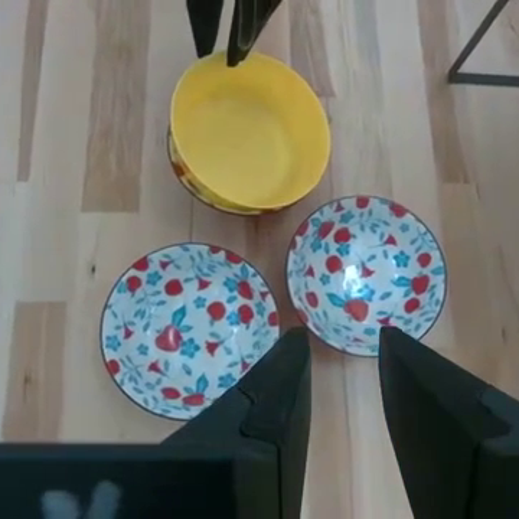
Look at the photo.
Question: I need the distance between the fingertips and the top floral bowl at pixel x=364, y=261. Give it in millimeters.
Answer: Approximately 286 mm

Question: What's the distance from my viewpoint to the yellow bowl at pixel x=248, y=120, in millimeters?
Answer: Approximately 370 mm

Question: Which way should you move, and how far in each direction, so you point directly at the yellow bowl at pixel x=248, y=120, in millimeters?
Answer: Left: 53 mm; up: 32 mm

